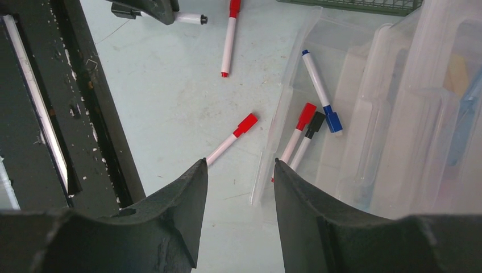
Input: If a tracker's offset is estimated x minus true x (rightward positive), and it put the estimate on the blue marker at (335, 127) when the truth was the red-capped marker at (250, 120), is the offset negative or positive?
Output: positive
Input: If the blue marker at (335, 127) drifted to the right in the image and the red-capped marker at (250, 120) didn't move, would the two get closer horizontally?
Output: no
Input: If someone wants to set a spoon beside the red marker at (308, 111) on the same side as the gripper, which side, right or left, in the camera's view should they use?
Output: left
